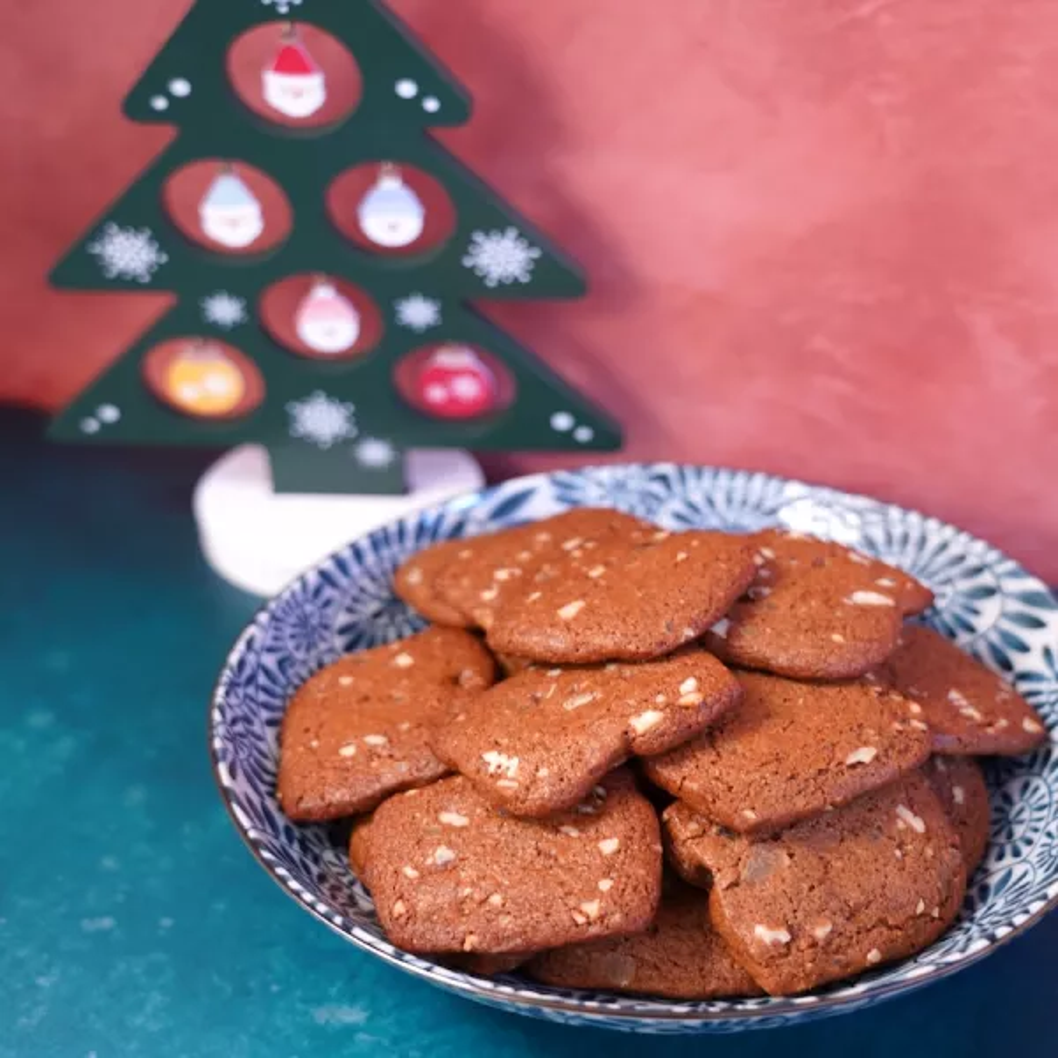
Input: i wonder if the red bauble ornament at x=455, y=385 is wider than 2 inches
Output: No.
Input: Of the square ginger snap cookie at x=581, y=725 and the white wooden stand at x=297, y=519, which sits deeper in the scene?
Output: the white wooden stand
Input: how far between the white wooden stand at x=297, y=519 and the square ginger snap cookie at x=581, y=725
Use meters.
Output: roughly 0.164 meters
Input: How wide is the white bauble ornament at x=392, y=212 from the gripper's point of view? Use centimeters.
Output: Close to 2.2 centimeters.
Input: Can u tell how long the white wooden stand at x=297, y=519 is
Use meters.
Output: around 0.086 meters
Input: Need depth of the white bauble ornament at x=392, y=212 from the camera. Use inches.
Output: 20.2 inches, roughly.
